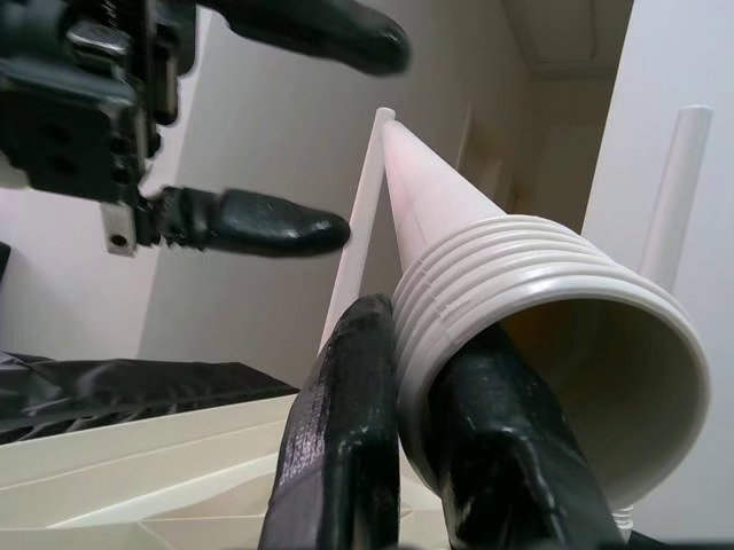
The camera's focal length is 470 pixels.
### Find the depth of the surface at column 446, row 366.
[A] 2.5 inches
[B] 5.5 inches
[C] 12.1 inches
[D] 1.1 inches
A

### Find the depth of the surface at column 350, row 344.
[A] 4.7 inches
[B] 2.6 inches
B

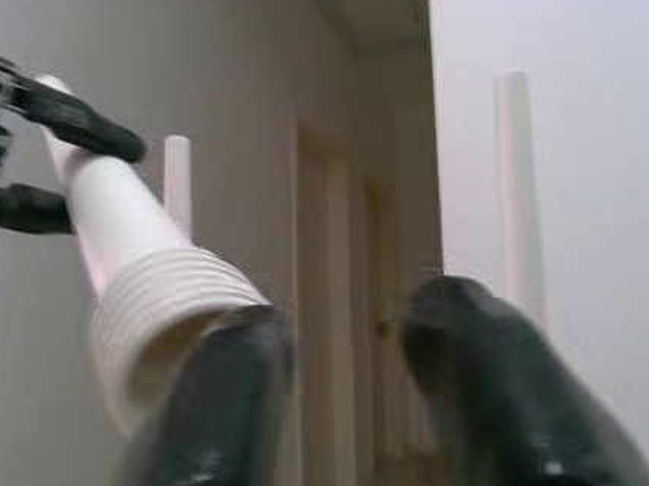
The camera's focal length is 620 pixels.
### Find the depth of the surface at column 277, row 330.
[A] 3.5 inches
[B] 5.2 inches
A

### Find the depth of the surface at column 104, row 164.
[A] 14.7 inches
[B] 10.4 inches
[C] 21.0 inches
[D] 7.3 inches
B

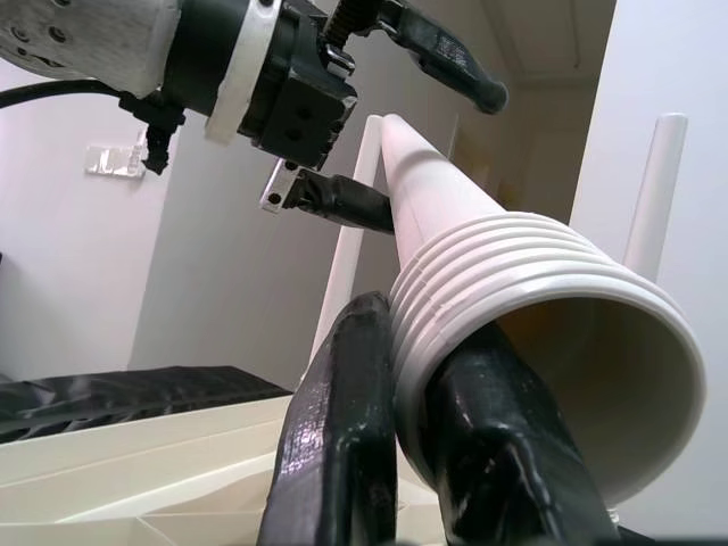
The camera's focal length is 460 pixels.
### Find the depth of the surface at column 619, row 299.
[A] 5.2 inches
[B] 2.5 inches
B

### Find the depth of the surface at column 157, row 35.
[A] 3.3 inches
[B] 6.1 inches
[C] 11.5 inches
B

